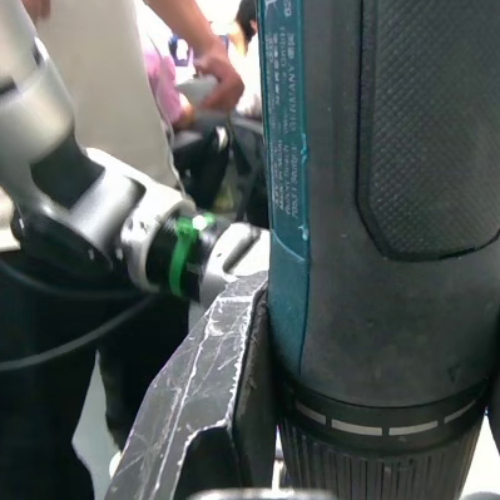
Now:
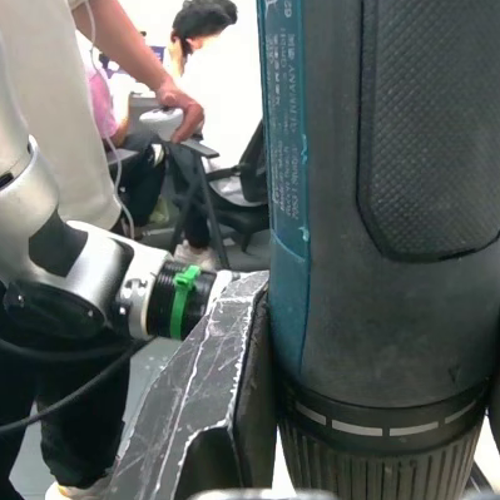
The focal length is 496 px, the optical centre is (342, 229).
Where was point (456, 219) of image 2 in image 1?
on the gripper
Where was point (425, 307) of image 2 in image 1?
on the gripper
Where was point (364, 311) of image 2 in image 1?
moved
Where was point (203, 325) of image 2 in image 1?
on the gripper
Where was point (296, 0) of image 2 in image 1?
on the gripper
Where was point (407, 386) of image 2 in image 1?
on the gripper
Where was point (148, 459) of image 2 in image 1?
on the gripper
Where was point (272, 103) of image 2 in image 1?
on the gripper
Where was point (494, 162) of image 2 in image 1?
on the gripper
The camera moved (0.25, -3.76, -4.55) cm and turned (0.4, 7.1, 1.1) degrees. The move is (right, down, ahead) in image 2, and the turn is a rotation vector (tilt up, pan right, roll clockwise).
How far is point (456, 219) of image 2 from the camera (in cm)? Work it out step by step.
In image 1: it moves with the camera, so can't triangulate
Depth by eye ~ 6.4 cm
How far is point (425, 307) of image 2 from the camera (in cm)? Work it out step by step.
In image 1: it moves with the camera, so can't triangulate
Depth by eye ~ 6.7 cm
